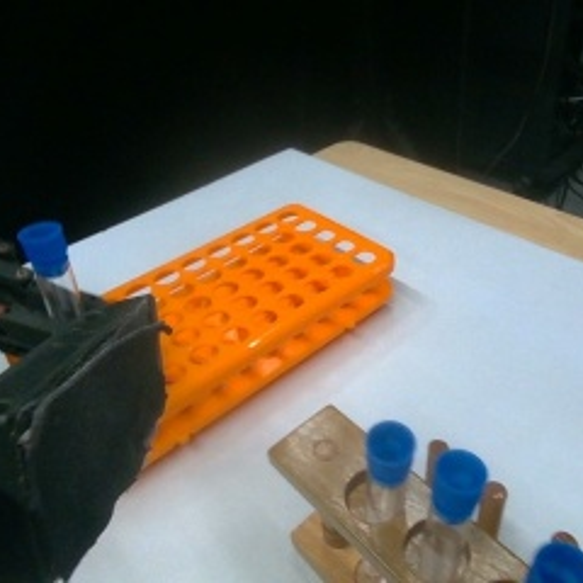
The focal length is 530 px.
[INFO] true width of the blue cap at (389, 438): 1.4 centimeters
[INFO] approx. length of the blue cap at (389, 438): 2.1 centimeters
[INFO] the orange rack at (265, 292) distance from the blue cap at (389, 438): 21.2 centimeters
